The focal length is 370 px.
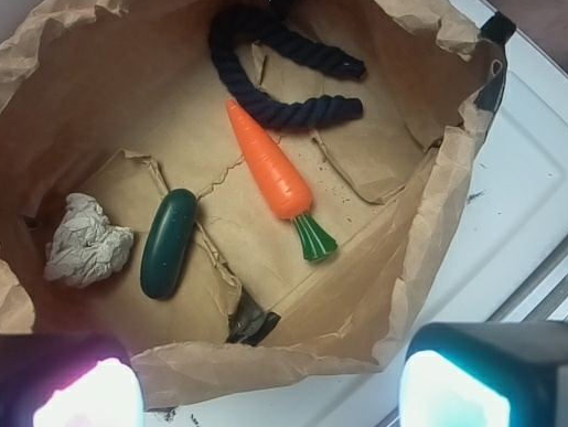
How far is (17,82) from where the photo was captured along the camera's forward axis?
15.8 cm

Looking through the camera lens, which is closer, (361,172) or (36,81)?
(36,81)

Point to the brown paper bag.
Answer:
(405, 246)

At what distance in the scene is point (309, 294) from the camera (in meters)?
0.23

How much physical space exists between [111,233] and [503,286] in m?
0.25

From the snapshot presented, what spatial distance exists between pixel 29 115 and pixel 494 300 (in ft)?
0.98

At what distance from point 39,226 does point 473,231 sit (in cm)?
28.8

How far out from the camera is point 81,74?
19.4 centimetres

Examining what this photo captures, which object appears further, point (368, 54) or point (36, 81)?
point (368, 54)

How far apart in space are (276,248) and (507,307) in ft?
0.50

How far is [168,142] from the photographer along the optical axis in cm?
25.9

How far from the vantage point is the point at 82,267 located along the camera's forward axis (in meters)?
0.21

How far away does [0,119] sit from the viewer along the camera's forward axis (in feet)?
0.55

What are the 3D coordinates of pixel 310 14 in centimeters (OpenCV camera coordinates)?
(1.9, -13.7, 25.3)

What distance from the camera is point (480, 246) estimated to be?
24.3cm

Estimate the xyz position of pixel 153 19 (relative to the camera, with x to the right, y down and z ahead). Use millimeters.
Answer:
(-73, -110, 200)

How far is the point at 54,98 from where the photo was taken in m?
0.19
